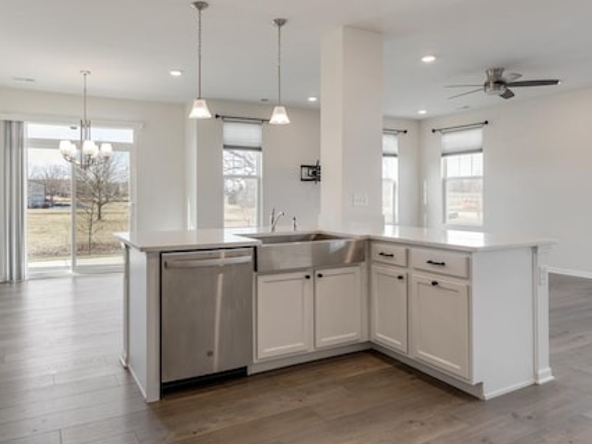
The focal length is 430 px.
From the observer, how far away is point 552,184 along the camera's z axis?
23.1 ft

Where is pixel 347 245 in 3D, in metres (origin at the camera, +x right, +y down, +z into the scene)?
(0.37, 0.17, 3.23)

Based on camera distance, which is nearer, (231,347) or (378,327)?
(231,347)

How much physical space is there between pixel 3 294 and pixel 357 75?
4798mm

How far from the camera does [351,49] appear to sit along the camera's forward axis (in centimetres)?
387

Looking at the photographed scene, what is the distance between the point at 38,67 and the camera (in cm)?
470

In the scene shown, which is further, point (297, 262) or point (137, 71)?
point (137, 71)

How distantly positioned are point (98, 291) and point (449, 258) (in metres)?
4.23

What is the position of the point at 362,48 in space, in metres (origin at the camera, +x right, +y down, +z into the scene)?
(0.60, -1.60, 3.94)

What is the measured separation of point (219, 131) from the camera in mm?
6712

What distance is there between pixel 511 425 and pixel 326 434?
3.32 feet

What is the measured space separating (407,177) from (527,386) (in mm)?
6527

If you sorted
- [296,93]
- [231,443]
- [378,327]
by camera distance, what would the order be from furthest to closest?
[296,93] > [378,327] > [231,443]

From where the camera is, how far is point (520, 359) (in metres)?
2.93

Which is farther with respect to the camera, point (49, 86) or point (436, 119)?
point (436, 119)

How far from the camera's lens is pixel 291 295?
3.01m

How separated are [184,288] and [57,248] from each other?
15.2 feet

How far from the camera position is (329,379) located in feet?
9.61

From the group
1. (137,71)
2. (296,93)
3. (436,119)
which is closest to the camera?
(137,71)

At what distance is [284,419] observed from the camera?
2.38 metres

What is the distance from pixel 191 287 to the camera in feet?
8.50

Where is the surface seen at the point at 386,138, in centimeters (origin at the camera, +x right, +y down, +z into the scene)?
(180, -171, 886)

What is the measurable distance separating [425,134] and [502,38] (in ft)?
15.7
